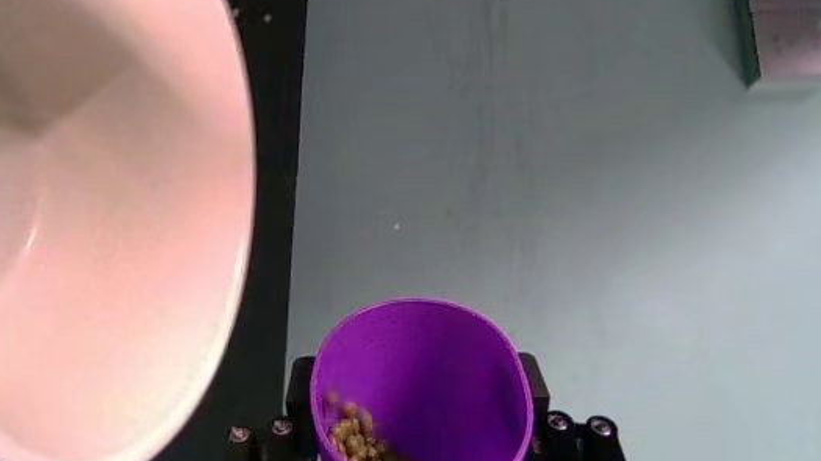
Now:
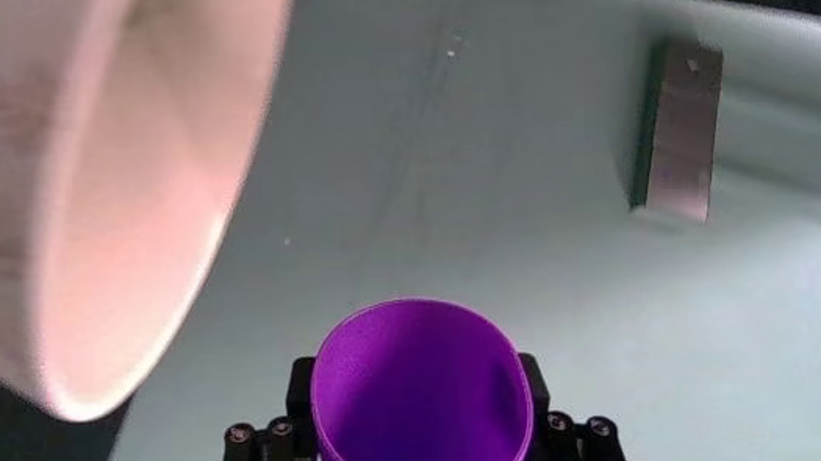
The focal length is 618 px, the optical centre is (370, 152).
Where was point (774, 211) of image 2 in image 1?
out of view
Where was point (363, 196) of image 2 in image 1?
[456, 160]
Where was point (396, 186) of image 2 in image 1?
[486, 141]
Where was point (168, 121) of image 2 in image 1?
[159, 168]
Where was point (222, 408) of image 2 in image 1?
hidden
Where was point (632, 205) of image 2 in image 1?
[747, 83]
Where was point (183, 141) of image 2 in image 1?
[180, 182]
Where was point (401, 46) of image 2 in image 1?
[449, 1]
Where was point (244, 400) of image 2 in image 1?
hidden
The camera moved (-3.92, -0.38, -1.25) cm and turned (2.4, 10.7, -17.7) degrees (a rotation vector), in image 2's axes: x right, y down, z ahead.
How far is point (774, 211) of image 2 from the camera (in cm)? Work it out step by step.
Match in image 1: out of view, so can't triangulate
Depth by eye ≈ 85.0 cm
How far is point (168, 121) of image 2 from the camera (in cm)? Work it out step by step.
Match in image 1: (159, 168)
Lens distortion: small
Corrected for the turn = (159, 168) rotated by (-2.4, -10.7, 17.7) degrees = (23, 107)
Parallax in x = 23 - 168 = -145 px
Pixels from centre = 23 - 370 = -347 px
Depth = (focal length * move right - pixels from centre * move ahead) / parallax = (618 * (-3.92) - (-347) * (-1.25)) / (-145) = (-2422.56 - 433.75) / (-145) = -2856.31 / (-145) = 19.7 cm
